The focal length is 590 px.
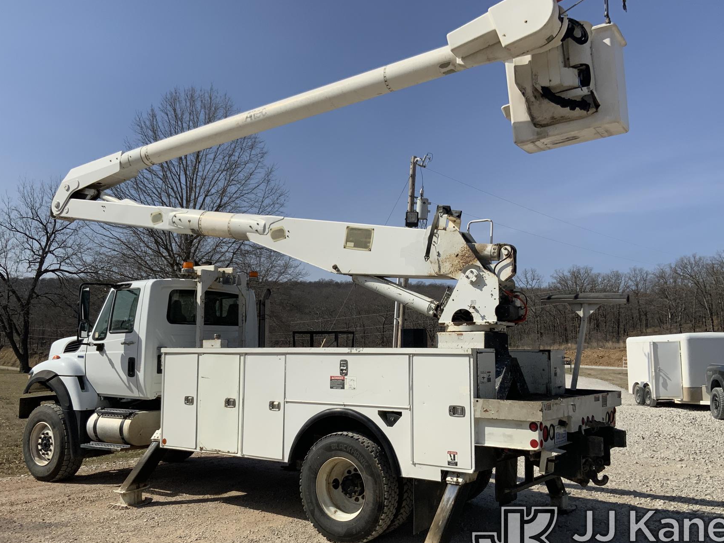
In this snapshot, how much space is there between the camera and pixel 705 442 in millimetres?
11692

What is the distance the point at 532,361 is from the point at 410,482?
6.25 ft

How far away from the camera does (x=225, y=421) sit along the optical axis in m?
6.56

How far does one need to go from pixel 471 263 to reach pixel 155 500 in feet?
16.8

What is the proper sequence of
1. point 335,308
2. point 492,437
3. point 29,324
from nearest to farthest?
1. point 492,437
2. point 335,308
3. point 29,324

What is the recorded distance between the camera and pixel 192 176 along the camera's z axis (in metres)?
24.4

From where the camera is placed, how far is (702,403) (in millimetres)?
17698

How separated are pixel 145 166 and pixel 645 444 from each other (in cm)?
1043

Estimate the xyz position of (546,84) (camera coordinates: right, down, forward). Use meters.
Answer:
(1.59, -1.61, 5.10)

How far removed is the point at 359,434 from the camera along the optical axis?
563 centimetres

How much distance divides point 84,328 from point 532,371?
6.22 m

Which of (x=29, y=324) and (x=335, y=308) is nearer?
(x=335, y=308)

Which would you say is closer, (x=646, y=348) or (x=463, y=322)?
(x=463, y=322)

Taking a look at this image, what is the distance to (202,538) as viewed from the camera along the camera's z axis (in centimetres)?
589

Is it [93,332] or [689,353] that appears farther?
[689,353]

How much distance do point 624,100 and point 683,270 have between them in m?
66.6

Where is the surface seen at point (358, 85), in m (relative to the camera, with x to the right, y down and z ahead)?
(-0.04, -1.92, 6.11)

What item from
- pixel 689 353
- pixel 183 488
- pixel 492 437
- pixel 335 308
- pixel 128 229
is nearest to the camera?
pixel 492 437

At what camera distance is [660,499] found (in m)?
7.27

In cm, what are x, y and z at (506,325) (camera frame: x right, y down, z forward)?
(137, 52, 558)

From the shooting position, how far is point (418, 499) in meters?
5.22

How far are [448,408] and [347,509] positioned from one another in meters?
1.63

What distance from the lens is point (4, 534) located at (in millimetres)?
5902
